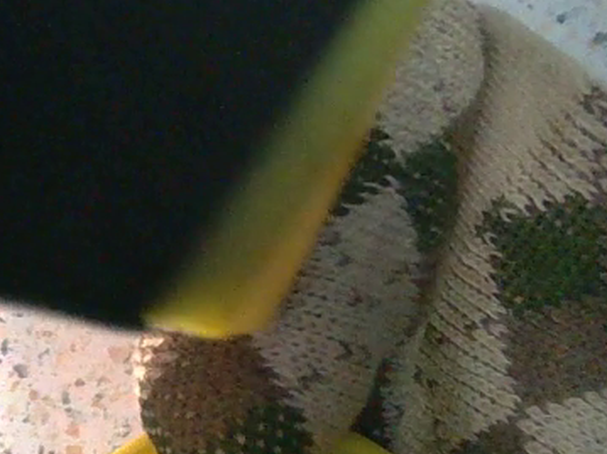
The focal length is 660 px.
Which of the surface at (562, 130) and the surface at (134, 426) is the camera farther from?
the surface at (134, 426)
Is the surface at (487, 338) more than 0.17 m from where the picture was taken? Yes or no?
no
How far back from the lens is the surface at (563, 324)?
0.093 m
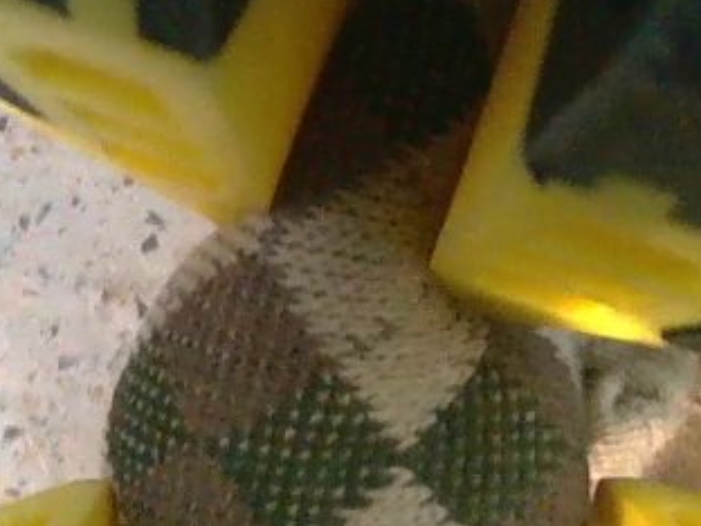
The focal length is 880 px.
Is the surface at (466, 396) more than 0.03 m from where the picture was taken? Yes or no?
yes
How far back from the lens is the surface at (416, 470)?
0.080 m
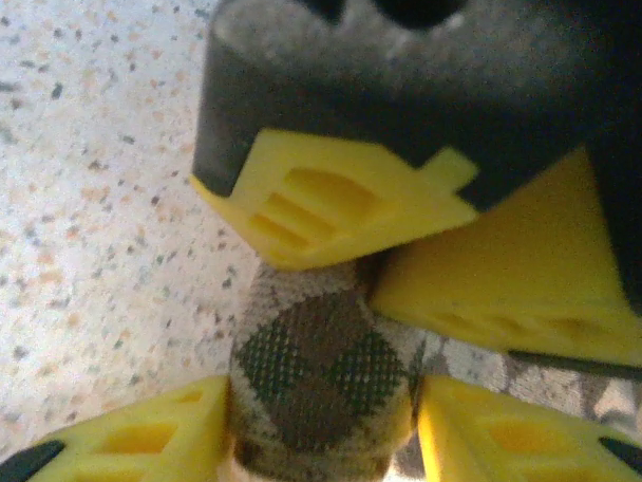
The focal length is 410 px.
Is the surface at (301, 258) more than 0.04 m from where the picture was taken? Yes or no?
yes
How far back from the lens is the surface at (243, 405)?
0.080 m
